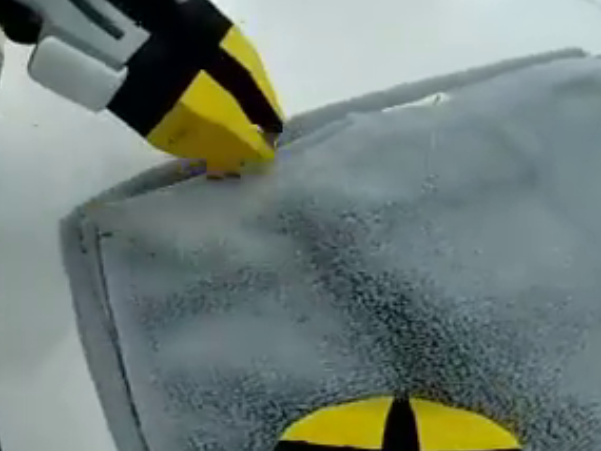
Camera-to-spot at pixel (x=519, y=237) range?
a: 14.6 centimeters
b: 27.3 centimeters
a: 14.6 centimeters
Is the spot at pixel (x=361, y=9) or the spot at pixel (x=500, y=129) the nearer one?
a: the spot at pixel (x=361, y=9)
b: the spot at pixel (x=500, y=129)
b: the spot at pixel (x=500, y=129)
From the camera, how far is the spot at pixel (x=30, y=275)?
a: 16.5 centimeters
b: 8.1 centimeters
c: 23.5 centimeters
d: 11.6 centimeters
a: 16.5 centimeters
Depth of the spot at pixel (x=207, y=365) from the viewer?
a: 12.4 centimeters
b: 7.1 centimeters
a: 12.4 centimeters
